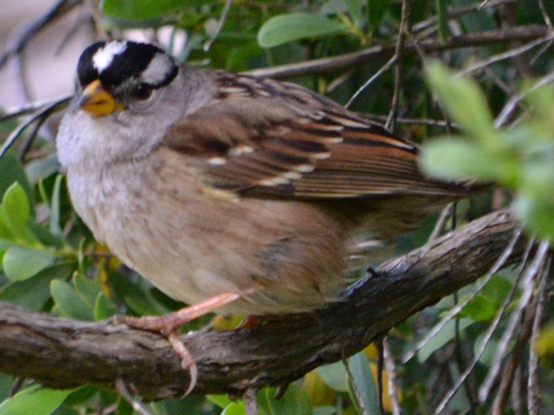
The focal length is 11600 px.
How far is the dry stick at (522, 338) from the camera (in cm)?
318.9
